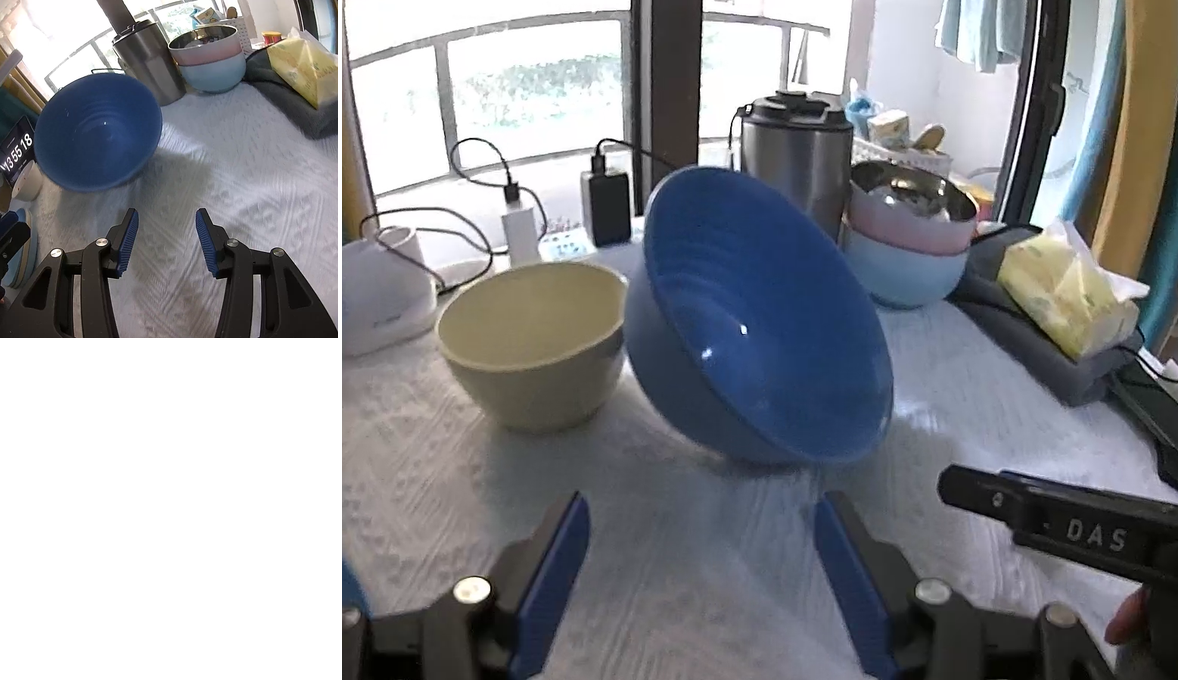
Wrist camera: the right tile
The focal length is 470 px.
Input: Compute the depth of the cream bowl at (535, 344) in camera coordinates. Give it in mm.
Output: 288 mm
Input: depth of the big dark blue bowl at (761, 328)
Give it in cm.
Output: 29.2 cm
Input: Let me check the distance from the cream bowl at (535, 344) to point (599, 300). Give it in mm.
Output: 57 mm
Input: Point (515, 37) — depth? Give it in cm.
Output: 134.7 cm
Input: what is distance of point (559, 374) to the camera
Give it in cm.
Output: 20.8 cm
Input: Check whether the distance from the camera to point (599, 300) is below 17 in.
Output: yep
